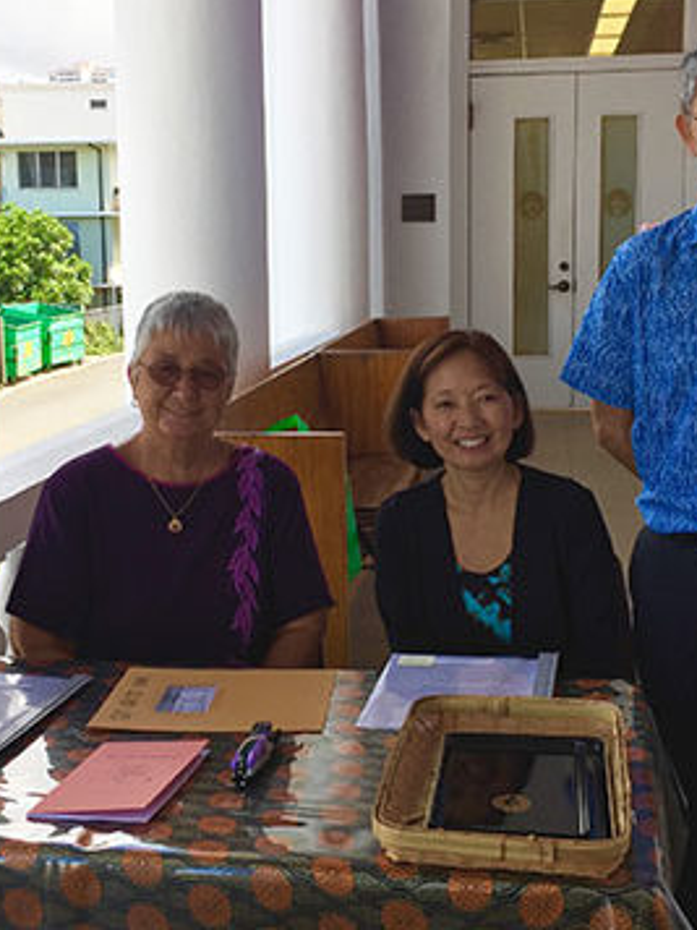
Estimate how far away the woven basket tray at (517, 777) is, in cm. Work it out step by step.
Edge pixels: (376, 791), (631, 791)
True size: about 25.9 cm
Apparent size = 631 - 376 = 255 px
Focal length: about 1300 px
Distance from the camera = focal length * true size / apparent size = 1300 * 25.9 / 255 = 132.0 cm
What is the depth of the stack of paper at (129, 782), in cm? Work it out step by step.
Edge pixels: (28, 816), (207, 742)
True size: about 20.5 cm
Apparent size = sqrt((207 - 28)^2 + (816 - 742)^2) = 194 px
Distance from the camera = focal length * true size / apparent size = 1300 * 20.5 / 194 = 137.4 cm
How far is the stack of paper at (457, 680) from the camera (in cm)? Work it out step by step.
Edge pixels: (370, 692), (553, 692)
True size: about 23.6 cm
Apparent size = 553 - 370 = 183 px
Distance from the camera = focal length * true size / apparent size = 1300 * 23.6 / 183 = 167.7 cm
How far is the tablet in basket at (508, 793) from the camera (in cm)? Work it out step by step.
Edge pixels: (435, 785), (609, 794)
True size: about 17.8 cm
Apparent size = sqrt((609 - 435)^2 + (794 - 785)^2) = 174 px
Distance from the camera = focal length * true size / apparent size = 1300 * 17.8 / 174 = 133.0 cm
